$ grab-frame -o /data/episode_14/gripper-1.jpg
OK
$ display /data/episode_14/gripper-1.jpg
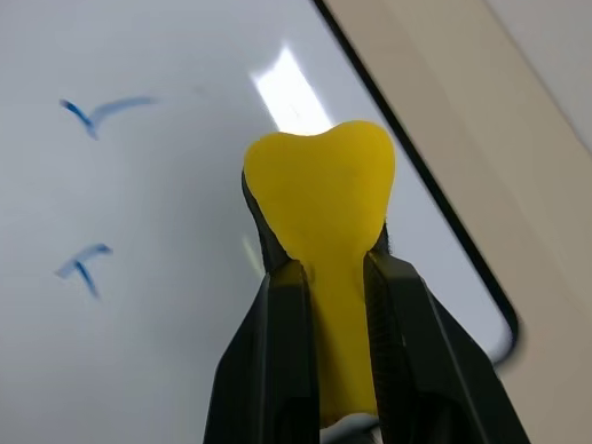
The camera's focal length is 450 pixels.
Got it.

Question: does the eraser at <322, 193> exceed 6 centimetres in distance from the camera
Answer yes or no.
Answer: Yes.

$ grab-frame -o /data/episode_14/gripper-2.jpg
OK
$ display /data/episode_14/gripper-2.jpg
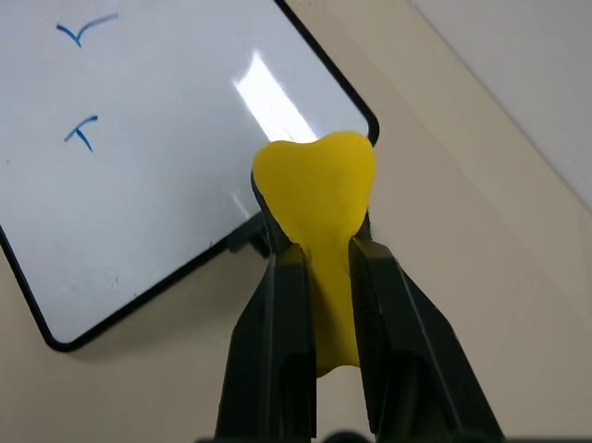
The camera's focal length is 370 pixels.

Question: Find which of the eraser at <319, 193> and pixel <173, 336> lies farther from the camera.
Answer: In terms of distance to the camera, between the eraser at <319, 193> and pixel <173, 336> the larger belongs to pixel <173, 336>.

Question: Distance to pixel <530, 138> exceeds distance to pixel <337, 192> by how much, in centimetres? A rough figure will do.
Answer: Pixel <530, 138> is farther from the camera than pixel <337, 192> by 14 centimetres.

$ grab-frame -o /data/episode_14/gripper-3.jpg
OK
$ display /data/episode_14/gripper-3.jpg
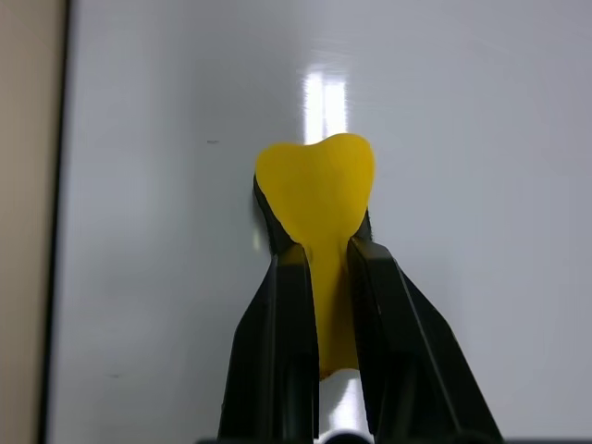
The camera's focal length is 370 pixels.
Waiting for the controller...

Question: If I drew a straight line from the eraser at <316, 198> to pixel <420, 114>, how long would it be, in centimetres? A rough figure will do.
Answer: The direct distance between the eraser at <316, 198> and pixel <420, 114> works out to 6 centimetres.

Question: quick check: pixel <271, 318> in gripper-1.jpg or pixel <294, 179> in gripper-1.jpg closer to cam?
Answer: Depth-wise, of pixel <271, 318> in gripper-1.jpg and pixel <294, 179> in gripper-1.jpg, the nearer is pixel <271, 318> in gripper-1.jpg.

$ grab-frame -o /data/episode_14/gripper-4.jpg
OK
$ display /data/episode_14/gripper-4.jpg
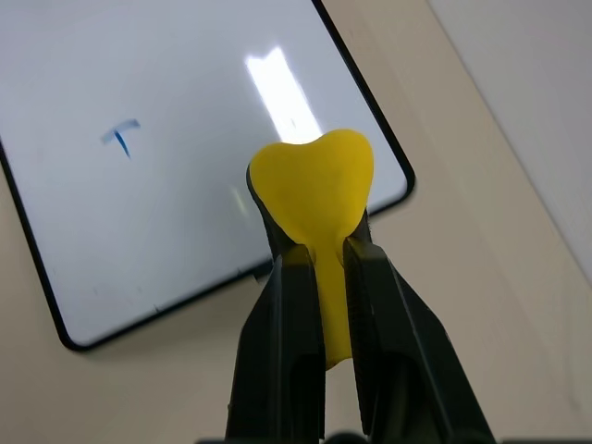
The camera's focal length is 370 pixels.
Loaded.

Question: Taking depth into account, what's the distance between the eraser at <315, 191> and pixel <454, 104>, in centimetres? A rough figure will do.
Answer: The actual distance between the eraser at <315, 191> and pixel <454, 104> is close to 20 centimetres.

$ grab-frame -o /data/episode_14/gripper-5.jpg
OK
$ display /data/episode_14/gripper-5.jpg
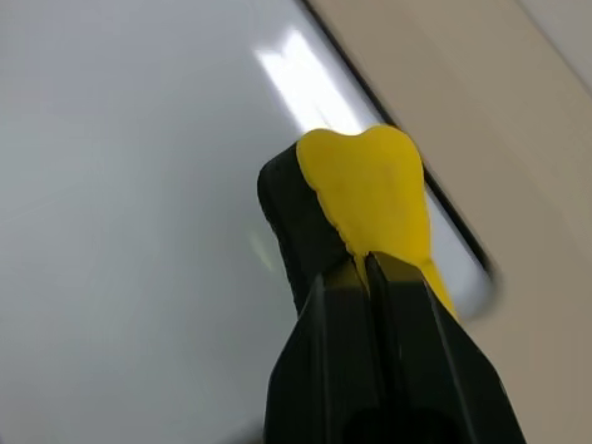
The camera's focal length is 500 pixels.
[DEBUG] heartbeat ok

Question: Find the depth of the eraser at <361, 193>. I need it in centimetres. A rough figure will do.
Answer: The eraser at <361, 193> appears at a camera distance of 11 centimetres.

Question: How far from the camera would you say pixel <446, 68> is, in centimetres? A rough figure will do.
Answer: As far as I can tell, pixel <446, 68> is 25 centimetres from the camera.

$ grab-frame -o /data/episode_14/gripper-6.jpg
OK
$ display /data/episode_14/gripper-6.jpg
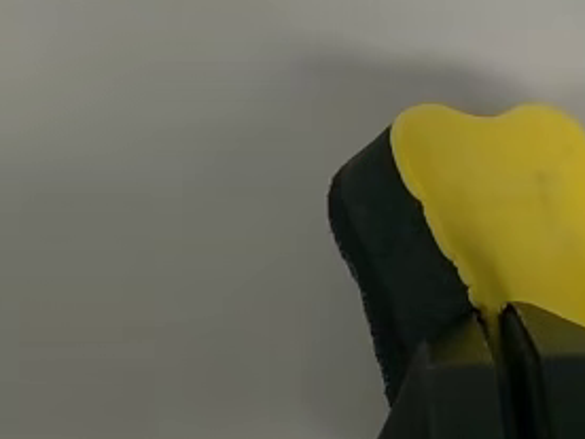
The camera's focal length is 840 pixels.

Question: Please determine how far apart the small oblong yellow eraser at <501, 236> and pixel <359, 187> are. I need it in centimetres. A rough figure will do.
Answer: The estimated distance from pixel <359, 187> to the small oblong yellow eraser at <501, 236> is 2 centimetres.

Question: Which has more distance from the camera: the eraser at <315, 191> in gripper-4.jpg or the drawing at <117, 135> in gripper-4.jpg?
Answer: Comparing the eraser at <315, 191> in gripper-4.jpg and the drawing at <117, 135> in gripper-4.jpg, the more distant object is the drawing.

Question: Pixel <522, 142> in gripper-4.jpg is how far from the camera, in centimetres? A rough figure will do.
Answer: Pixel <522, 142> in gripper-4.jpg has a depth from the camera of 26 centimetres.

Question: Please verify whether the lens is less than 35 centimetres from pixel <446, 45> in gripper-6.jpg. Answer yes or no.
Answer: Yes.

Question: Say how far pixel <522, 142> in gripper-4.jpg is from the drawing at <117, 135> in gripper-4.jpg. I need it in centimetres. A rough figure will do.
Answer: The drawing at <117, 135> in gripper-4.jpg lies at a distance from pixel <522, 142> in gripper-4.jpg of about 27 centimetres.

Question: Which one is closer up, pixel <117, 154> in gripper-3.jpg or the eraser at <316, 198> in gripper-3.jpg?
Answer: Between pixel <117, 154> in gripper-3.jpg and the eraser at <316, 198> in gripper-3.jpg, the one closer to the camera is the eraser at <316, 198> in gripper-3.jpg.

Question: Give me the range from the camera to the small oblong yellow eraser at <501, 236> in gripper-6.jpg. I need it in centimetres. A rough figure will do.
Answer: Relative to the camera, the small oblong yellow eraser at <501, 236> in gripper-6.jpg sits at a depth of 10 centimetres.

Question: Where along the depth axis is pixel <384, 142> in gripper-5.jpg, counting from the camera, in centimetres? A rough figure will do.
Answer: The scene depth at pixel <384, 142> in gripper-5.jpg is 11 centimetres.

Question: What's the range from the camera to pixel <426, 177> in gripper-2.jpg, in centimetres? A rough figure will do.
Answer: Relative to the camera, pixel <426, 177> in gripper-2.jpg sits at a depth of 23 centimetres.

